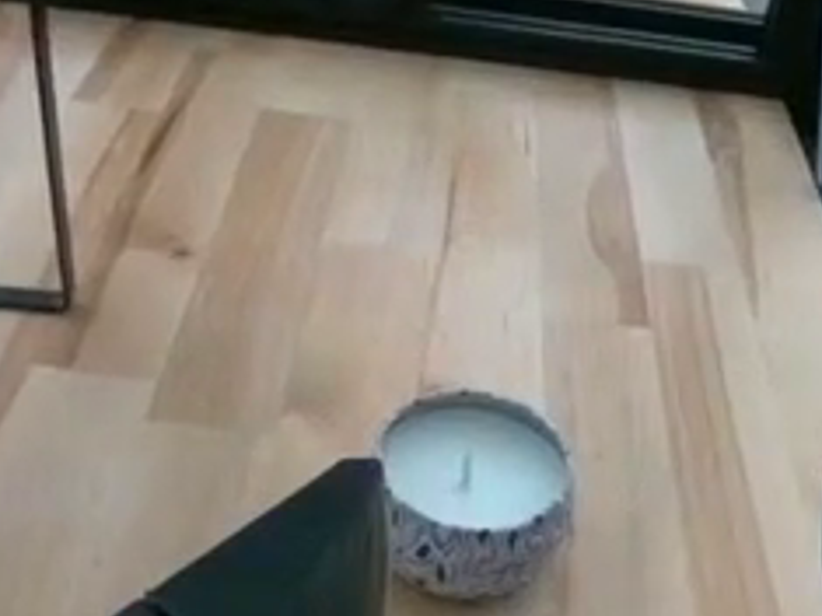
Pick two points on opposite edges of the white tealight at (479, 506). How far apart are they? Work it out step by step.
Physical size ~ 6.5 cm
Opposite edges: (468, 389), (488, 598)
Apparent size = sqrt((488 - 468)**2 + (598 - 389)**2) = 210 px
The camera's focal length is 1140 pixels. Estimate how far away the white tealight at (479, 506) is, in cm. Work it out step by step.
Depth = focal length * physical size / apparent size = 1140 * 6.5 / 210 = 35.3 cm
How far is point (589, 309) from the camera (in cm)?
45.7
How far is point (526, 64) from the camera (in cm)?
62.2
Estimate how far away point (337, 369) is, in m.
0.406
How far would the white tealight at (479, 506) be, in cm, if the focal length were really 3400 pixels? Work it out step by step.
Depth = focal length * physical size / apparent size = 3400 * 6.5 / 210 = 105.2 cm
